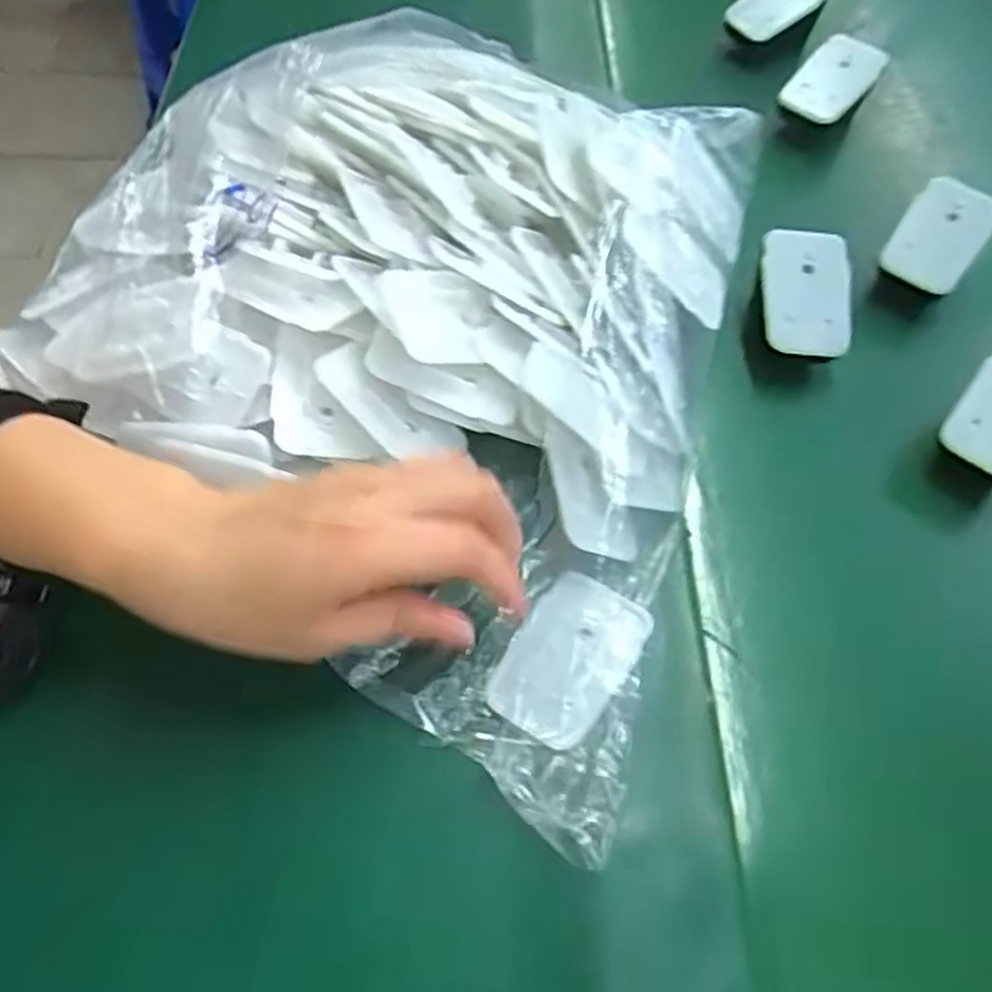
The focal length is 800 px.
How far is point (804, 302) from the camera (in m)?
0.40
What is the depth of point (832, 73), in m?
0.50
